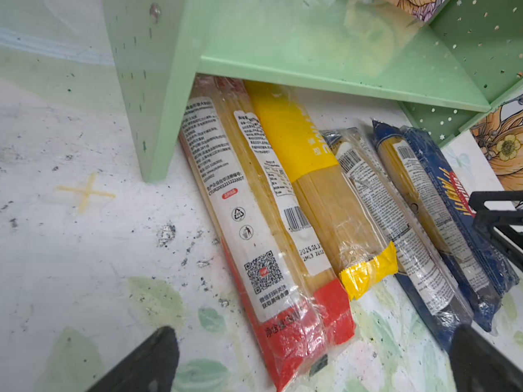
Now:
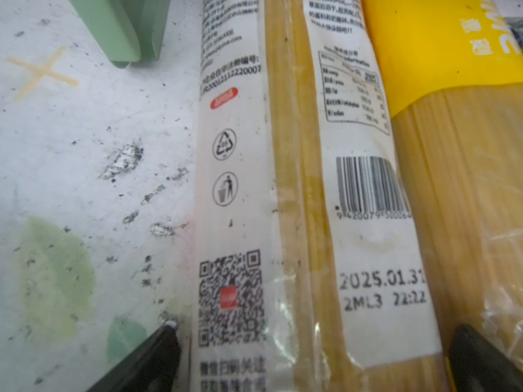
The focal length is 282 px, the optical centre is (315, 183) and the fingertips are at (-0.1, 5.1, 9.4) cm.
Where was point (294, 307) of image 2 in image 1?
[289, 264]
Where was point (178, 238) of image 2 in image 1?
[212, 265]
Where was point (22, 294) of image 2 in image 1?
[146, 315]
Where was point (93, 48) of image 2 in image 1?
[113, 171]
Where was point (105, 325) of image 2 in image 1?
[195, 314]
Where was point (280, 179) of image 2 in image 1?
[268, 223]
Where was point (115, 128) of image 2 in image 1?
[153, 218]
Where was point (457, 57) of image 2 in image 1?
[310, 157]
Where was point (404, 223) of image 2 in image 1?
[310, 229]
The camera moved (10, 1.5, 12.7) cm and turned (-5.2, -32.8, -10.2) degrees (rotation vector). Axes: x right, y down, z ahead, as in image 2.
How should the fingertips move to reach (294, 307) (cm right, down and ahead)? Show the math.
Same point in image 1: (289, 264)
Lens distortion: small
With the camera's turn undone = (289, 264) rotated by (5.2, 32.8, 10.2) degrees = (446, 253)
Parallax in x = 446 - 294 = 152 px
Pixels from centre = 446 - 315 = 131 px
Depth = (focal length × move right - pixels from centre × move ahead) / parallax = (282 × 10 - 131 × 12.7) / 152 = (2820 - 1663.7) / 152 = 1156.3 / 152 = 7.6 cm
Right of the camera ≈ -0.6 cm
Down from the camera ≈ 3.1 cm
Offset = (right, down, depth) - fingertips = (-0.6, 3.1, 7.6) - (-0.1, 5.1, 9.4) = (-0.5, -2.0, -1.8) cm
Would the fingertips close on that exact spot? no
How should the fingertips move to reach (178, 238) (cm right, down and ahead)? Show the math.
Same point in image 1: (212, 265)
Lens distortion: small
With the camera's turn undone = (212, 265) rotated by (5.2, 32.8, 10.2) degrees = (368, 230)
Parallax in x = 368 - 178 = 190 px
Pixels from centre = 368 - 315 = 53 px
Depth = (focal length × move right - pixels from centre × move ahead) / parallax = (282 × 10 - 53 × 12.7) / 190 = (2820 - 673.1) / 190 = 2146.9 / 190 = 11.3 cm
Right of the camera = (x - centre x) × depth / focal length = (178 - 315) × 11.3 / 282 = -5.5 cm
Down from the camera = (y - centre y) × depth / focal length = (238 - 183) × 11.3 / 282 = 2.2 cm
Offset = (right, down, depth) - fingertips = (-5.5, 2.2, 11.3) - (-0.1, 5.1, 9.4) = (-5.4, -2.9, 1.9) cm
Would the fingertips close on that exact spot? no
